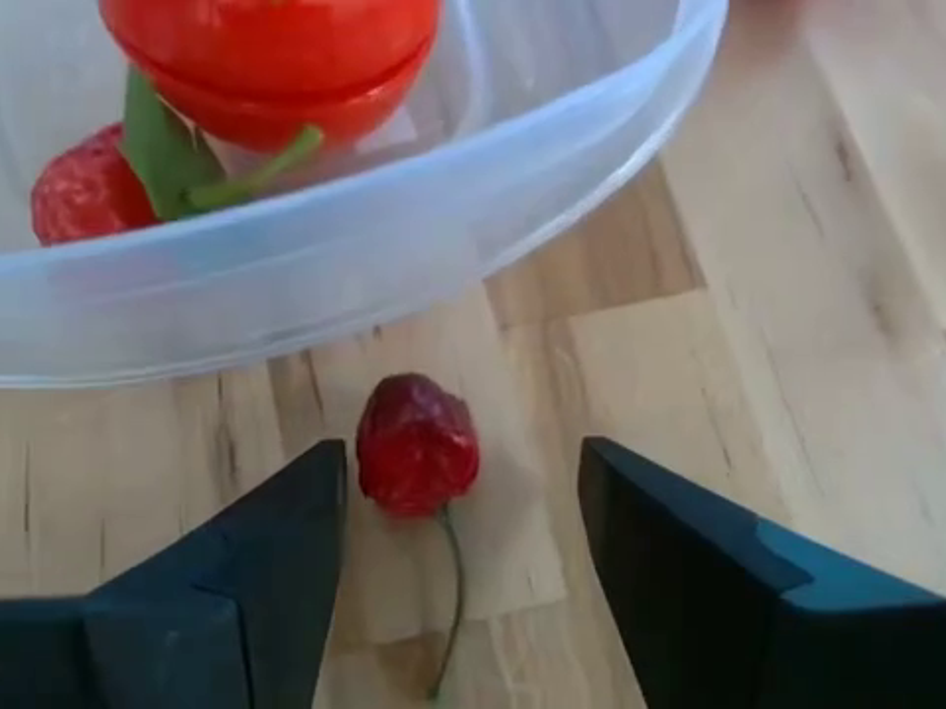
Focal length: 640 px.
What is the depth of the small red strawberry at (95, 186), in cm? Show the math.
Actual size ≈ 1.7 cm
Endpoints: (31, 210), (133, 173)
Size in the image = sqrt((133 - 31)^2 + (210 - 173)^2) = 109 px
Distance from the camera = focal length * actual size / size in the image = 640 * 1.7 / 109 = 10.0 cm
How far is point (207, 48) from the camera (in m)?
0.082
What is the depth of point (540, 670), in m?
0.110
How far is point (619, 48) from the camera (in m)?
0.138
